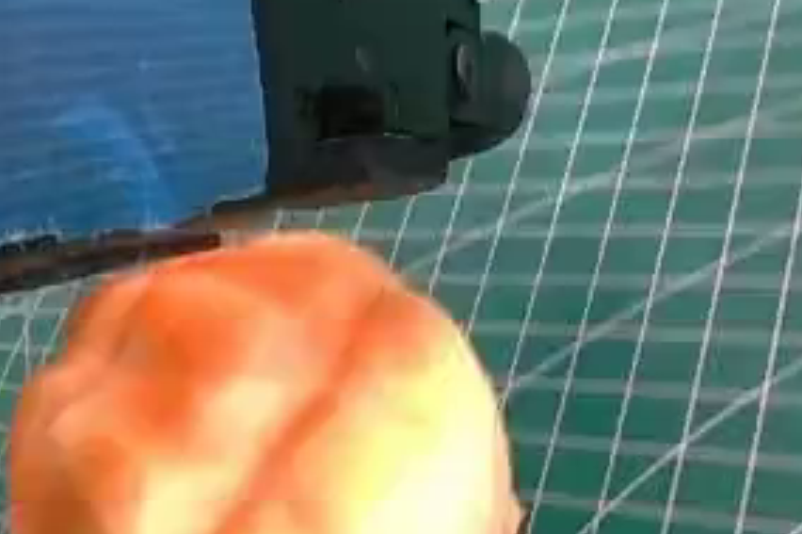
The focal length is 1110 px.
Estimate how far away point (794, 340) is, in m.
0.160
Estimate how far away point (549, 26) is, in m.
0.214
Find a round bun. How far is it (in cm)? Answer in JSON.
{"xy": [264, 509], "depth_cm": 14.4}
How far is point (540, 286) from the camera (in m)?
0.187
